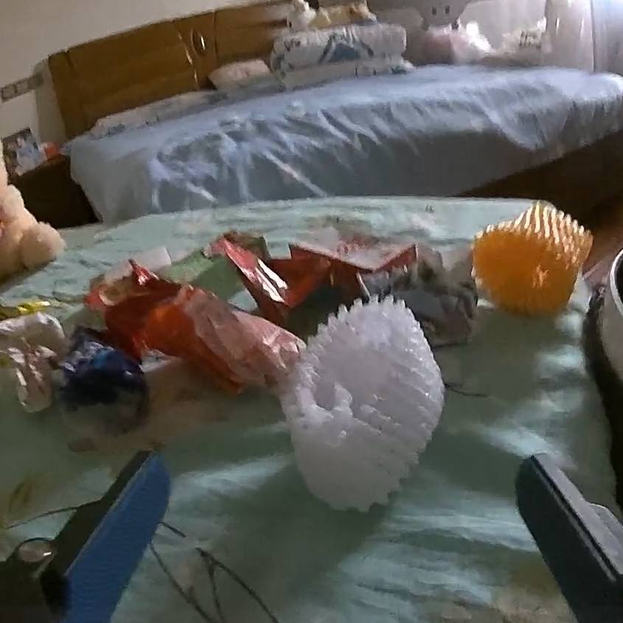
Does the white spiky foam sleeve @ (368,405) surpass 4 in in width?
No.
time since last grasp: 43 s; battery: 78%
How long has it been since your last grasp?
It has been 43 seconds since my last grasp.
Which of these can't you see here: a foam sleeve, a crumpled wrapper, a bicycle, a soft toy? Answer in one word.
Bicycle
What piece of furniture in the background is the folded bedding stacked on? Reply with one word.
Bed
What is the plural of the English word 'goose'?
Geese
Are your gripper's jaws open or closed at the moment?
Open
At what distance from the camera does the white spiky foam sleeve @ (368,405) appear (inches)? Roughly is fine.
The camera sees the white spiky foam sleeve @ (368,405) at a depth of 6 in.
